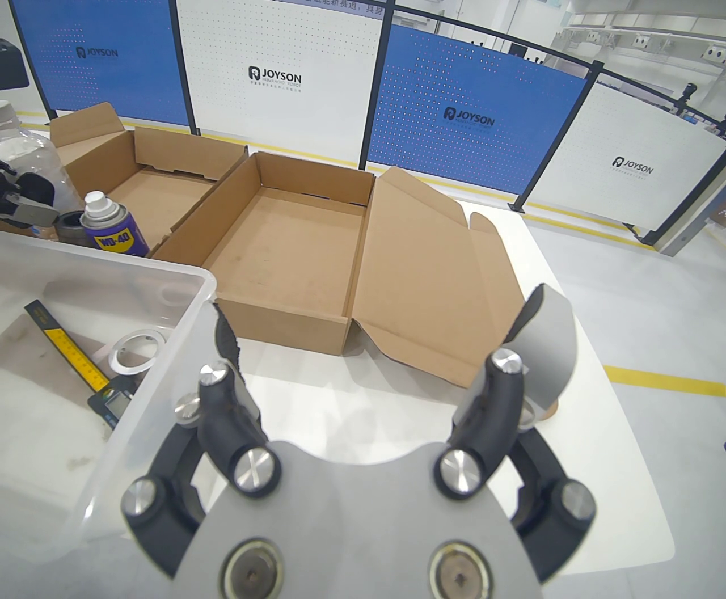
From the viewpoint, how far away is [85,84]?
2.037 meters

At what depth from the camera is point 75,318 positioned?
277 millimetres

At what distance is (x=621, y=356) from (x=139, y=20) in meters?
3.797

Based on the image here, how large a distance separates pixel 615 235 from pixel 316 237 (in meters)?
3.093

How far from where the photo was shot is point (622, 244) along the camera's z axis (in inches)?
88.81

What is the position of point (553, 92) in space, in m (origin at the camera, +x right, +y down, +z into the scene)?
(1.338, -1.365, 1.797)

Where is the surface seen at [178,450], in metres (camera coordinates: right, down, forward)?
(-0.051, 0.046, 0.073)

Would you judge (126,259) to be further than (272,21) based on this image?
No

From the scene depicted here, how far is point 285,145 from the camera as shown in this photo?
2314 millimetres

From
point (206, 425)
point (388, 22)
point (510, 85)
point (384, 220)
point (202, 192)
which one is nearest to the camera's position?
point (206, 425)

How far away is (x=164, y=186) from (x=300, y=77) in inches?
79.66

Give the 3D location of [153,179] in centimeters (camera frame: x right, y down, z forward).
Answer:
(-37.3, -19.3, 46.8)

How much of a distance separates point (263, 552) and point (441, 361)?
243 millimetres

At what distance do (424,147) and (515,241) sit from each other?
1995 mm

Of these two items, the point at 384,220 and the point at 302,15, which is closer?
the point at 384,220

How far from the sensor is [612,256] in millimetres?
2098

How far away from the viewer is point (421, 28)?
1.769 metres

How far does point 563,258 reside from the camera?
194.6 centimetres

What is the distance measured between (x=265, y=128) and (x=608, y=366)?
9.334 feet

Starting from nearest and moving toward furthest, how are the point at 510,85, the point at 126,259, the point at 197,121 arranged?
the point at 126,259, the point at 510,85, the point at 197,121

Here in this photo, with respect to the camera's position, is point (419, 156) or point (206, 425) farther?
point (419, 156)

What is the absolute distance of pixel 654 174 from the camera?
2040 mm

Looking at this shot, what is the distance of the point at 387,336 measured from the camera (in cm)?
25.5
